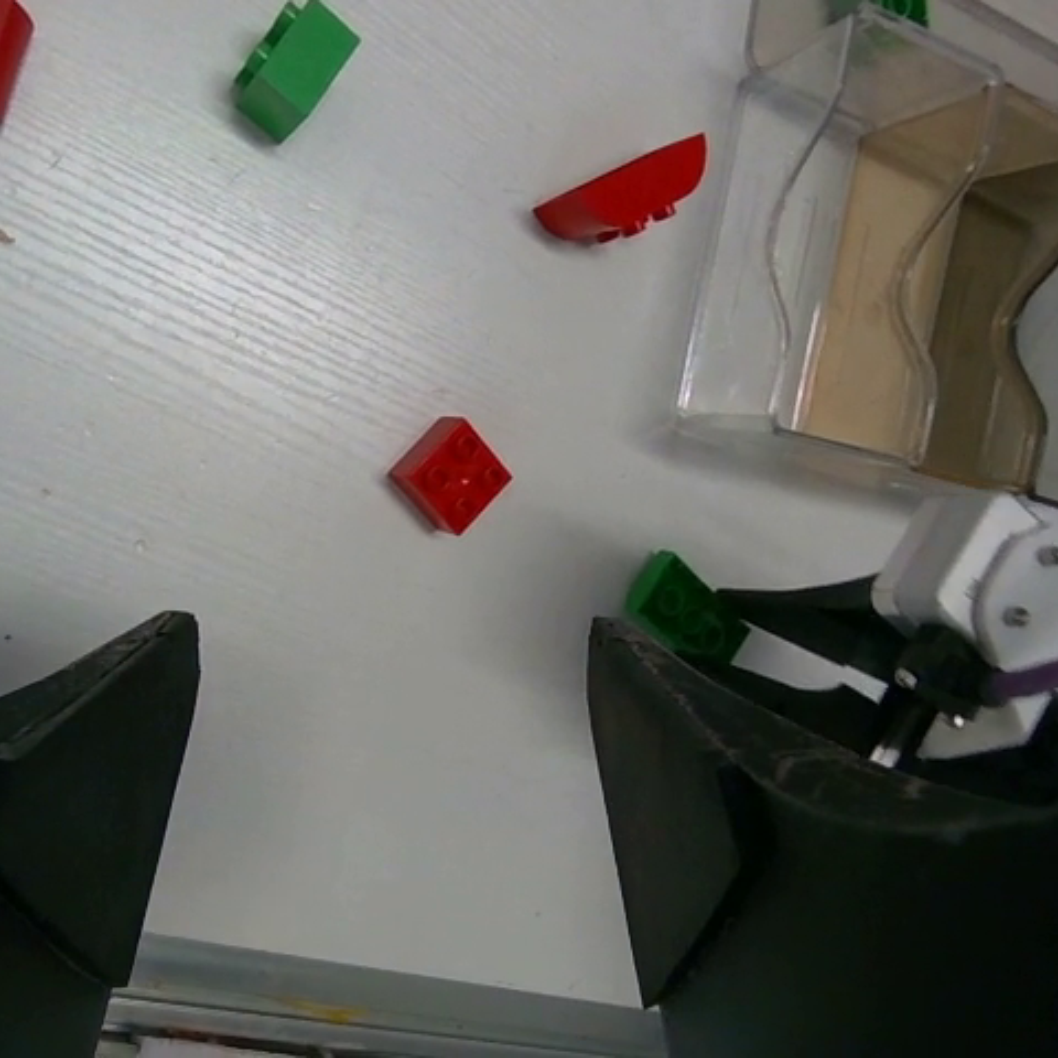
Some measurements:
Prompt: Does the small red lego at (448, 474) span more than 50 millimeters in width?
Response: no

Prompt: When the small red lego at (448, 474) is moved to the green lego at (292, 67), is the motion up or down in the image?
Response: up

